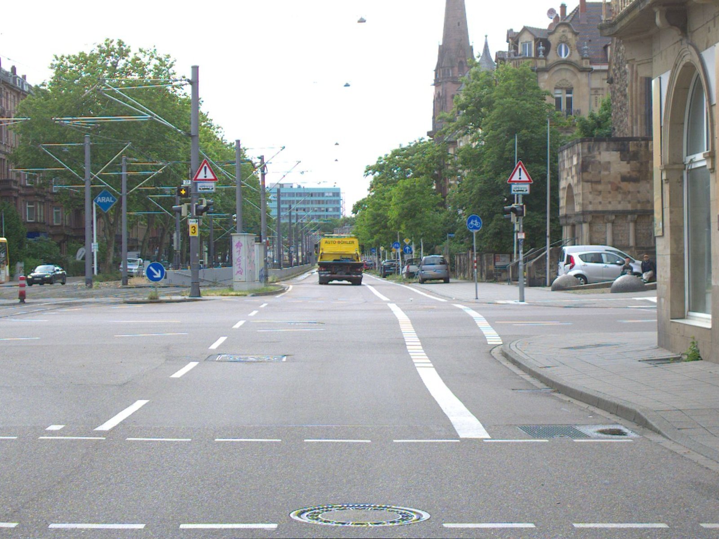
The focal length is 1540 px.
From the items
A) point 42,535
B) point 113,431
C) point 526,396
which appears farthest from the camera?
point 526,396

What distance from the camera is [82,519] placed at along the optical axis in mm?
8616

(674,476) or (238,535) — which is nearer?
(238,535)

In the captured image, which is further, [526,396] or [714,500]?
[526,396]

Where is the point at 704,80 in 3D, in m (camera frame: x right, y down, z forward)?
(4.58, -2.49, 20.43)

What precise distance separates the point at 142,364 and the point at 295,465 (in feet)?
34.2

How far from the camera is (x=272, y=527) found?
8290 millimetres

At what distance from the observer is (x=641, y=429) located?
13.5 m

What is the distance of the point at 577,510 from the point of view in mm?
8912

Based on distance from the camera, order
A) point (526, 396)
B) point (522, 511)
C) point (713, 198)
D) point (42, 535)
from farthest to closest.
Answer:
point (713, 198), point (526, 396), point (522, 511), point (42, 535)

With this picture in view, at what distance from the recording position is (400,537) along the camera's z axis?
799cm

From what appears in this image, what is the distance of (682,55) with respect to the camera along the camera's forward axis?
823 inches

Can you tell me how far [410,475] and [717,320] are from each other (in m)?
10.5

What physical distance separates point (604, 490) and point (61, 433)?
4.96 m

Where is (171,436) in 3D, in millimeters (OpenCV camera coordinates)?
(-1534, 1354, 12583)

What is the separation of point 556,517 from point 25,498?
3.14 meters

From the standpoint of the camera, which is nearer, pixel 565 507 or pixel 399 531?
pixel 399 531

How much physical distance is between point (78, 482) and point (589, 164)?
214ft

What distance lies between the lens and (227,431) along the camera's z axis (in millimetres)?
12969

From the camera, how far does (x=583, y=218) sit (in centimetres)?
7719

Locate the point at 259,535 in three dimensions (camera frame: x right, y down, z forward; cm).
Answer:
(-53, 139, 812)

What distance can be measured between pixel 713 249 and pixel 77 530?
566 inches

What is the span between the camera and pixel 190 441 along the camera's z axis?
40.0 ft
